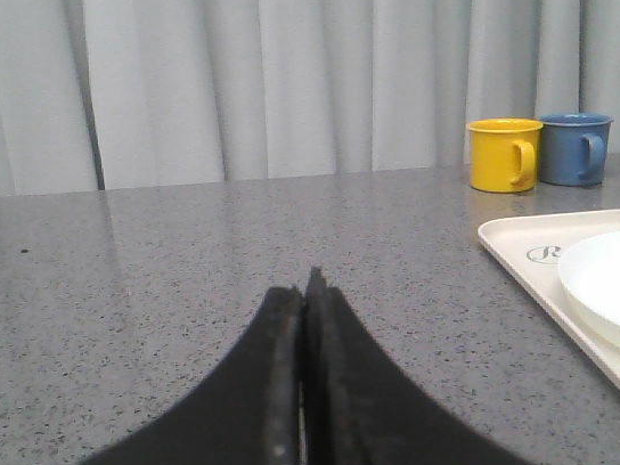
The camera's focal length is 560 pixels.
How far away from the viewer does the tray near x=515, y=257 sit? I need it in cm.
The depth is 42.6 cm.
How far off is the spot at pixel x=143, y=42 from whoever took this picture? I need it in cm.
The spot at pixel x=143, y=42 sits about 65.1 cm away.
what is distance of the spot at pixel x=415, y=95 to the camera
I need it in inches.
Roughly 27.4 in.
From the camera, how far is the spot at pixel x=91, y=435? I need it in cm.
About 26.9 cm.
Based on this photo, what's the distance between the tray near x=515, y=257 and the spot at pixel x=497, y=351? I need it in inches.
Estimated: 5.3 in.
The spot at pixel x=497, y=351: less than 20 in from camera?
Yes.
